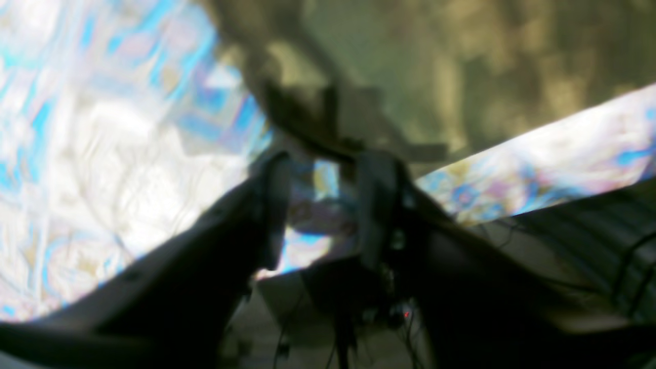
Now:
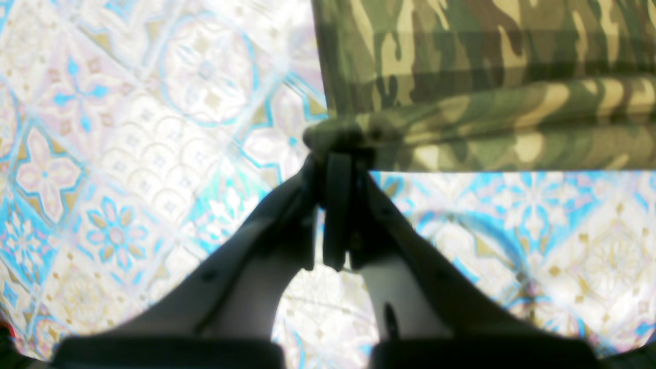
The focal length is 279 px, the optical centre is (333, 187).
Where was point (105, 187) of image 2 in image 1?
out of view
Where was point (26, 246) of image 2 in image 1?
out of view
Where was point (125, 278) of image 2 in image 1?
out of view
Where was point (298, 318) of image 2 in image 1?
[140, 234]
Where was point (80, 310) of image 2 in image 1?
out of view
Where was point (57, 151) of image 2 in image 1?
out of view
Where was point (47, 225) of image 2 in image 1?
out of view
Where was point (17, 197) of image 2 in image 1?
out of view
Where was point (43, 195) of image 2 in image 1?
out of view
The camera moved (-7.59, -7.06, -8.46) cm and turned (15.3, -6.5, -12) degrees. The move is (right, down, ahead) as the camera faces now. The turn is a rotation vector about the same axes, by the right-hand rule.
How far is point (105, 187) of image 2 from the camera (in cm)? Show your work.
Same point in image 1: out of view, so can't triangulate
Depth by eye ≈ 25.9 cm
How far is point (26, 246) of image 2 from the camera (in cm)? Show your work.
Same point in image 1: out of view, so can't triangulate
Depth by eye ≈ 28.3 cm
